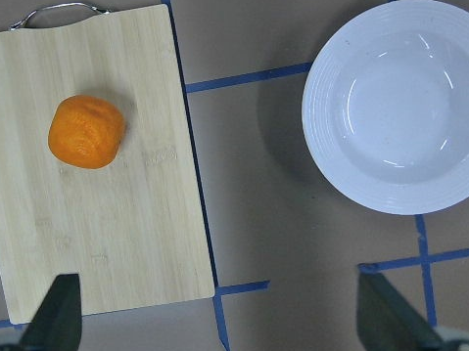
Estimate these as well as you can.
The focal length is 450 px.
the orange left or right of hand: left
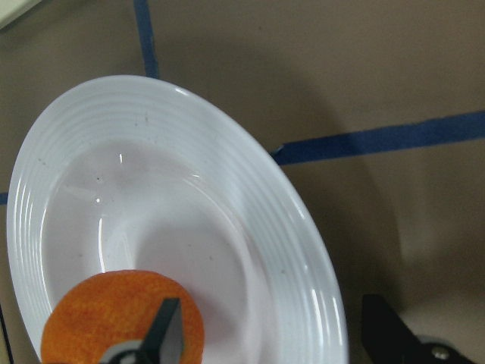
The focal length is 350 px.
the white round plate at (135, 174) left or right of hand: left
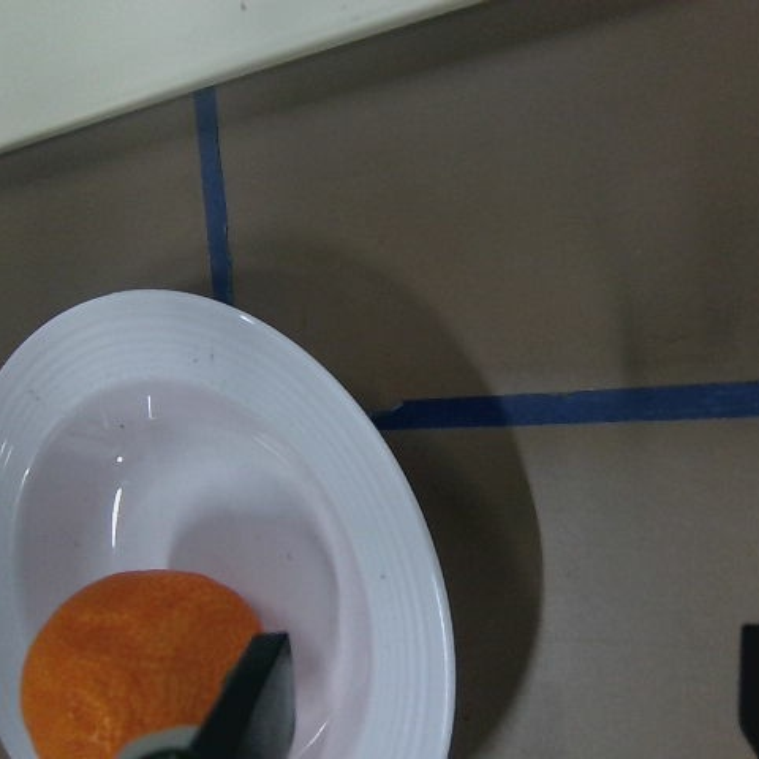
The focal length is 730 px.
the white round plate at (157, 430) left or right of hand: left
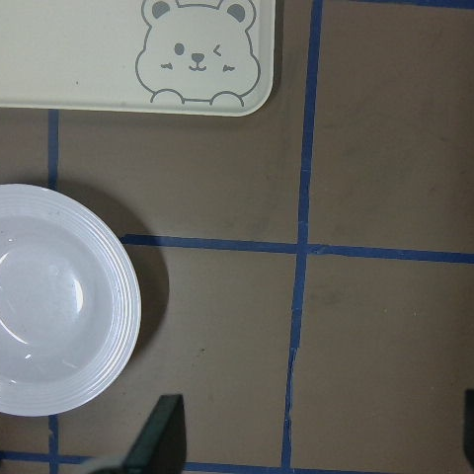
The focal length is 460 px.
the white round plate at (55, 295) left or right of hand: left
